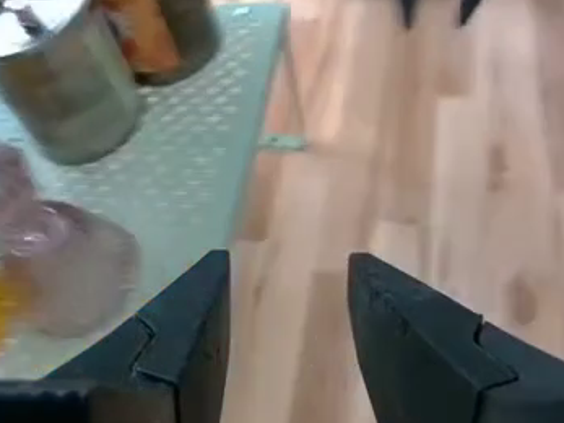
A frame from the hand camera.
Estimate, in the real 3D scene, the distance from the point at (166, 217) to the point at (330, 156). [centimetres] 23.5 cm
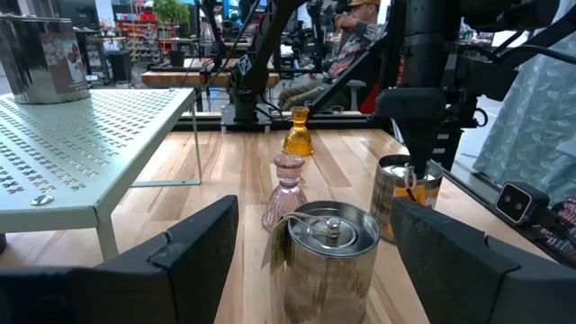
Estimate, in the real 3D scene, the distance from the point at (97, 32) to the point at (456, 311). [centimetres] 430.6 cm
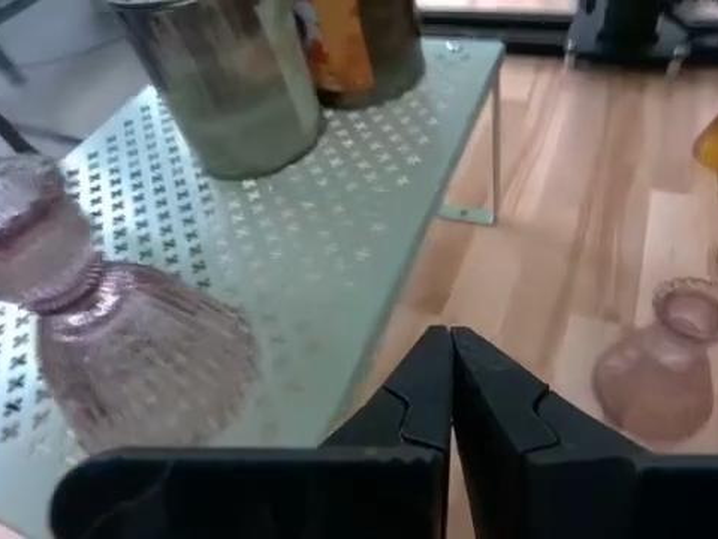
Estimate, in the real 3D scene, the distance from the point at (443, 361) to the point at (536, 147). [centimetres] 43.4 cm
